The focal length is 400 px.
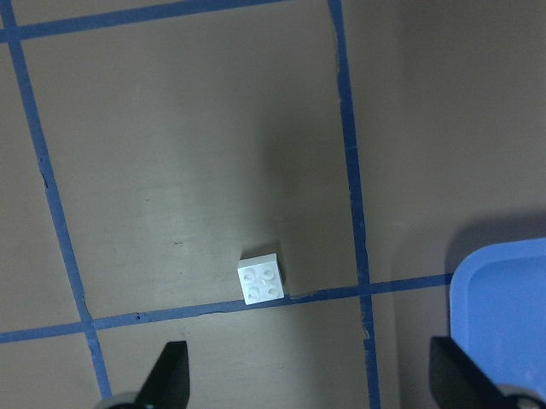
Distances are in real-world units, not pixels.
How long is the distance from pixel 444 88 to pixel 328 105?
0.089 m

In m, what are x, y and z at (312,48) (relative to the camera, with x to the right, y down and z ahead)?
(0.028, -0.118, 0.298)

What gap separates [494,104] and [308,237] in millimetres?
179

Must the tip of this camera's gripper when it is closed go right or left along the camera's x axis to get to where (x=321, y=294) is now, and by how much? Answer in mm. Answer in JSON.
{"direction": "right", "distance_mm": 27}

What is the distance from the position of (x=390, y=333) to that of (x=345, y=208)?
121mm

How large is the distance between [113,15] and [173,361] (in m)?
0.266

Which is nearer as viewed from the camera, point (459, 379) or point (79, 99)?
point (459, 379)

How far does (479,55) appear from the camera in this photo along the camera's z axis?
299 millimetres

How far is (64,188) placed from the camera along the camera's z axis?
319 mm

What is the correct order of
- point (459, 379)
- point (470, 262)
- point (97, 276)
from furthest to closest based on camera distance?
point (97, 276)
point (470, 262)
point (459, 379)

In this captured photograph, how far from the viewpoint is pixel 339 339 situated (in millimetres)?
350

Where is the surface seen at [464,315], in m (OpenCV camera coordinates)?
(0.149, 0.086, 0.311)

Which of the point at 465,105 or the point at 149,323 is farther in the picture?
the point at 149,323

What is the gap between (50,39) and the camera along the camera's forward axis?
0.295 metres

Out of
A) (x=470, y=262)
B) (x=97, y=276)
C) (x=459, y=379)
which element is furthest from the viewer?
(x=97, y=276)

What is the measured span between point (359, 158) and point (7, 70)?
0.279 meters

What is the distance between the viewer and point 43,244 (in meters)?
0.329

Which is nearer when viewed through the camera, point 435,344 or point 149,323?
point 435,344

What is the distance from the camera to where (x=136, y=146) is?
1.023 ft

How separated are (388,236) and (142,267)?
207mm

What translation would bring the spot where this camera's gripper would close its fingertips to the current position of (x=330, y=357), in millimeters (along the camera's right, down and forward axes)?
(37, 78, 193)

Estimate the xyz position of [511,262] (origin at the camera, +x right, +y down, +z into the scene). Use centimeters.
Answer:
(19.9, 4.8, 33.2)

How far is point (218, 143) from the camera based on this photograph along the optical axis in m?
0.312

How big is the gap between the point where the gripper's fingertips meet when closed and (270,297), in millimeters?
160

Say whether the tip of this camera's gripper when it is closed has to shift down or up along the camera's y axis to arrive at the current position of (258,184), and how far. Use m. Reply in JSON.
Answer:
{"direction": "up", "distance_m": 0.075}

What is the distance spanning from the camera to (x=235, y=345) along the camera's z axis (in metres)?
0.350

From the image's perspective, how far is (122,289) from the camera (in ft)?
1.109
